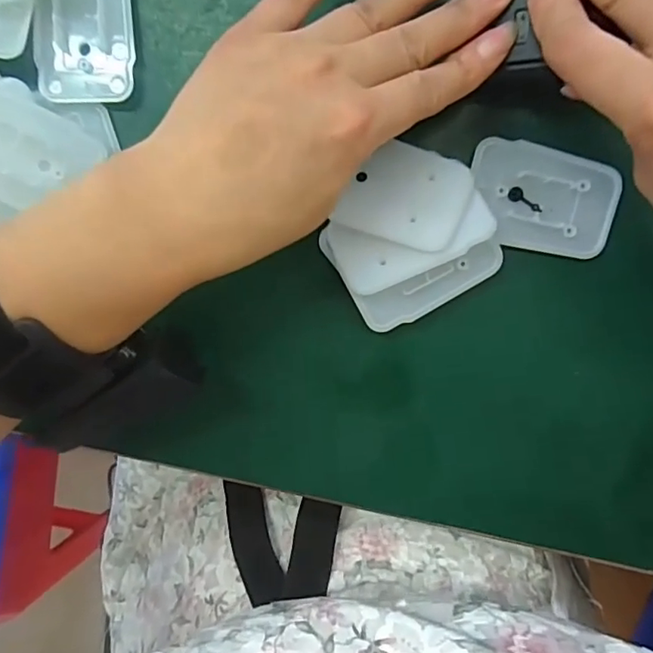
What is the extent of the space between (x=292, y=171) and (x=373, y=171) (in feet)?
0.223

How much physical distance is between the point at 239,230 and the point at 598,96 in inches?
5.04

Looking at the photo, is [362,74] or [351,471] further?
[351,471]

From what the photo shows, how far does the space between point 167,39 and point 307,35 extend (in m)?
0.091

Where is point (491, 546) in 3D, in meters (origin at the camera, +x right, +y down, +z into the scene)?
(0.098, 0.131, 0.323)

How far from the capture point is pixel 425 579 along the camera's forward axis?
297 millimetres

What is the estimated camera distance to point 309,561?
0.299 m

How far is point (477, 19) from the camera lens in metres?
0.212

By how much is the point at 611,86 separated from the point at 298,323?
15.6 centimetres

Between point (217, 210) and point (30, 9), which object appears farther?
point (30, 9)

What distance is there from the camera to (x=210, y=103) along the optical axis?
0.620ft

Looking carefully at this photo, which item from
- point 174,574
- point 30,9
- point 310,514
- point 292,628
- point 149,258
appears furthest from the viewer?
point 174,574

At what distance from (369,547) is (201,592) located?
0.343ft

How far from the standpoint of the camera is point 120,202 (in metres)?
0.173

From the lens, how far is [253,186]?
0.184m

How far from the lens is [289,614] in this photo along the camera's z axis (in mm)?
223

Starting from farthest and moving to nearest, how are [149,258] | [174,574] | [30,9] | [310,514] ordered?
1. [174,574]
2. [310,514]
3. [30,9]
4. [149,258]

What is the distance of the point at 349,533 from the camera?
31.0cm

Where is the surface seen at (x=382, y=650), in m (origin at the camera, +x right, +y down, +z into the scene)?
(0.022, 0.125, 0.210)

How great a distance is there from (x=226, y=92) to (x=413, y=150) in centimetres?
9.1

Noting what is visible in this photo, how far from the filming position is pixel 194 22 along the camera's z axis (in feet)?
0.806

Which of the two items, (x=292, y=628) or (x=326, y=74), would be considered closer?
(x=326, y=74)

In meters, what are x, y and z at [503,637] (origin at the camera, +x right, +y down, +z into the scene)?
(0.068, 0.119, 0.208)
